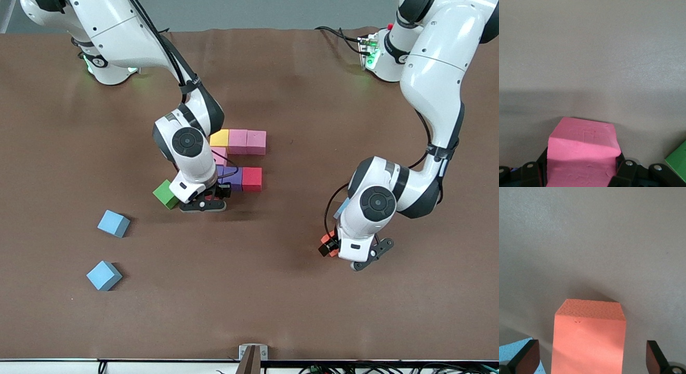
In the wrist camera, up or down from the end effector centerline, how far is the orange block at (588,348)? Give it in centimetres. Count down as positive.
-0.9
